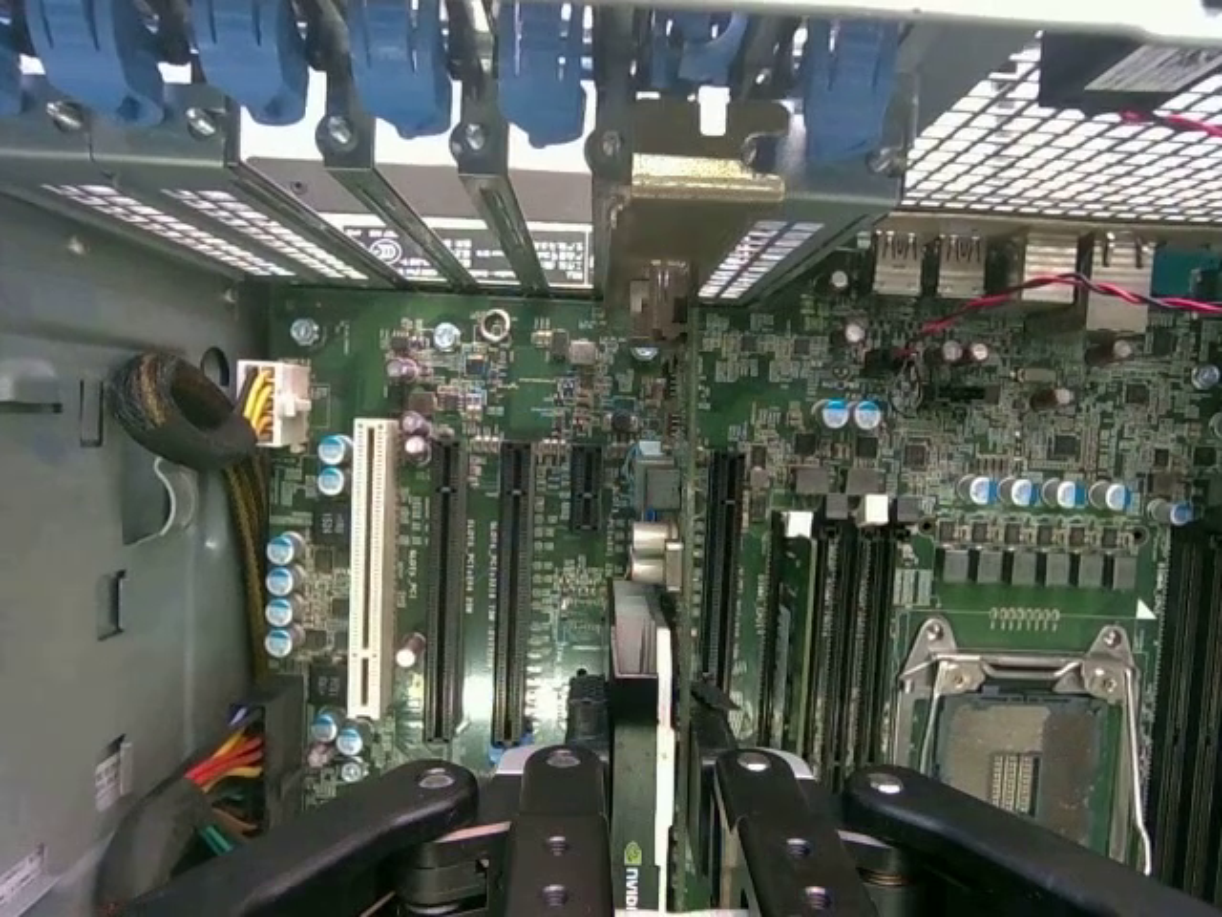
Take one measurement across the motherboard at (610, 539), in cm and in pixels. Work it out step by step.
True size: about 27.4 cm
Edges: (272, 515), (1167, 579)
Apparent size = sqrt((1167 - 272)^2 + (579 - 515)^2) = 897 px
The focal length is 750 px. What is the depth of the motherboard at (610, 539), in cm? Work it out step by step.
Depth = focal length * true size / apparent size = 750 * 27.4 / 897 = 22.9 cm
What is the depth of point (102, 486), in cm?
16.1
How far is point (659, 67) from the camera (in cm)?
10.8
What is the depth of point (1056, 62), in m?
0.092
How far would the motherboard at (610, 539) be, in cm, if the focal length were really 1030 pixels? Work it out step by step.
Depth = focal length * true size / apparent size = 1030 * 27.4 / 897 = 31.5 cm
